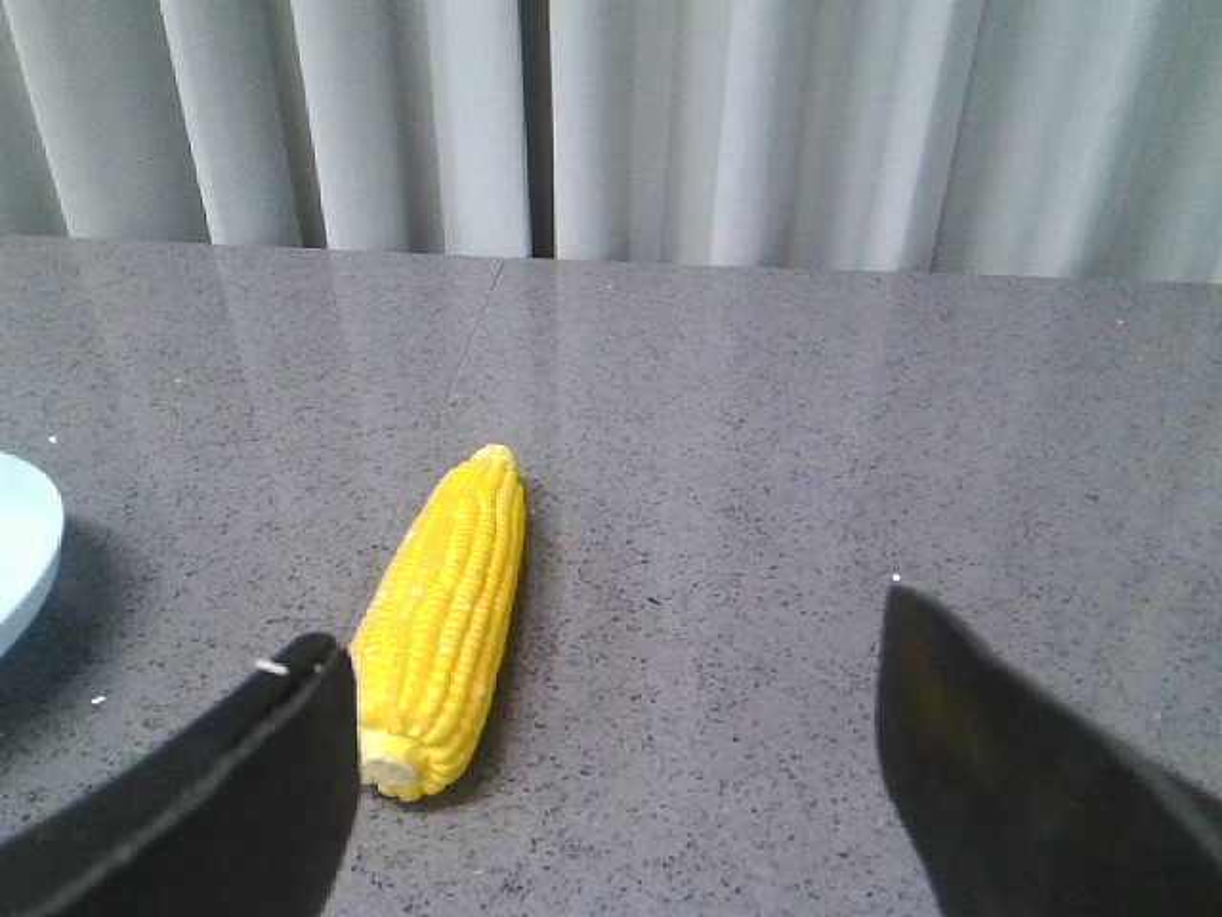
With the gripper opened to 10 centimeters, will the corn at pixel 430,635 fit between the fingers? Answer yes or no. yes
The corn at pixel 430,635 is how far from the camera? 31.4 centimeters
